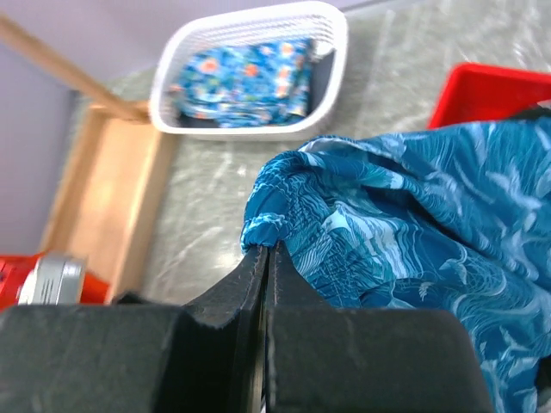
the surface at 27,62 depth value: 0.802 m
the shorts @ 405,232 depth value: 0.192 m
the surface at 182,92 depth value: 0.643 m
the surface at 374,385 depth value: 0.029 m
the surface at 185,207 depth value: 0.650 m
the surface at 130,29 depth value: 0.705 m
